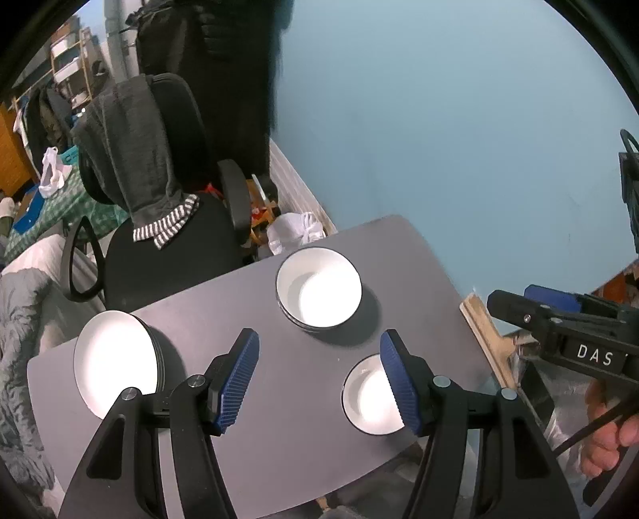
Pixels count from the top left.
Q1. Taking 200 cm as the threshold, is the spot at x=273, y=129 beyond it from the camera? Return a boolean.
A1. False

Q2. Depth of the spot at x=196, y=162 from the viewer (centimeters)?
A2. 62.3 cm

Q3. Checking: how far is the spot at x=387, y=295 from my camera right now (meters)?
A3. 0.397 m

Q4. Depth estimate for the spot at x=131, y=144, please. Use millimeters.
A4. 479 mm

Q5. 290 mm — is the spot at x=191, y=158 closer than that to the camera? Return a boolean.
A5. False

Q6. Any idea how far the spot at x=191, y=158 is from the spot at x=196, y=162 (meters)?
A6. 0.022 m

